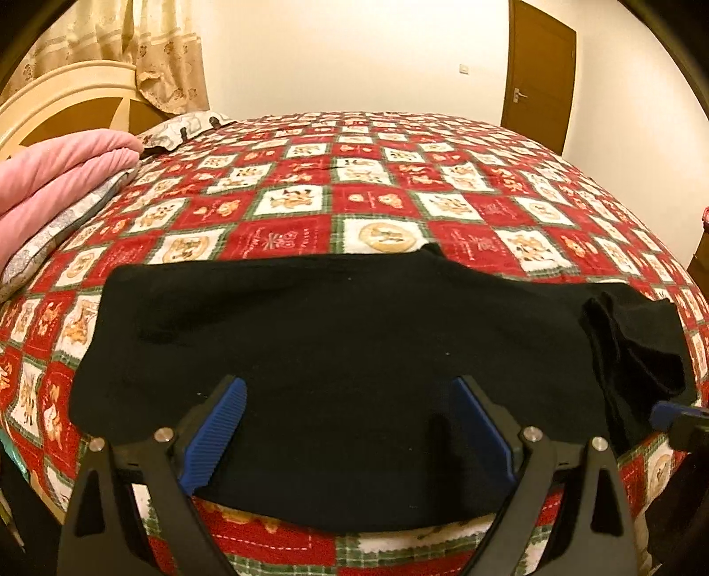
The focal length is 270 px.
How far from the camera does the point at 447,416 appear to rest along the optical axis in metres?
0.118

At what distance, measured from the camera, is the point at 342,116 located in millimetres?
921

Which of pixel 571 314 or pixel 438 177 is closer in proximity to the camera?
pixel 571 314

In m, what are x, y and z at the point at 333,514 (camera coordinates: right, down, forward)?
(-0.006, 0.088, 0.088)

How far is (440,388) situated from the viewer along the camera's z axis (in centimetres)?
13.0

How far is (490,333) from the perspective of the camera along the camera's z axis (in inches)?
5.99

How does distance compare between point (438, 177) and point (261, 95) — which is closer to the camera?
point (438, 177)

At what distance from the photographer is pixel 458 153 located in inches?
19.66

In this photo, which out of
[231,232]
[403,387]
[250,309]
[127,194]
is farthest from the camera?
[127,194]

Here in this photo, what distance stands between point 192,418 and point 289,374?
65 millimetres

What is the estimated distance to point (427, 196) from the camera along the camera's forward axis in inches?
12.72

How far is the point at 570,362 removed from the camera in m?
0.134

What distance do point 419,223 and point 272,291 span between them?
6.86 inches

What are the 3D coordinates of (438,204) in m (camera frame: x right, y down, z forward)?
(0.113, -0.121, 0.307)

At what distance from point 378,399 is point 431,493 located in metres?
0.054

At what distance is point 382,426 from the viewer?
0.382ft

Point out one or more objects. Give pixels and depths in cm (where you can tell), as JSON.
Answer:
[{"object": "folded pink blanket", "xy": [58, 173]}, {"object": "brown door", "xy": [538, 71]}, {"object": "curtain", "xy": [146, 40]}, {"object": "pillow", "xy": [177, 129], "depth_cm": 70.1}, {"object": "cream headboard", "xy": [53, 92]}]

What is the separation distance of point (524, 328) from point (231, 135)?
963mm
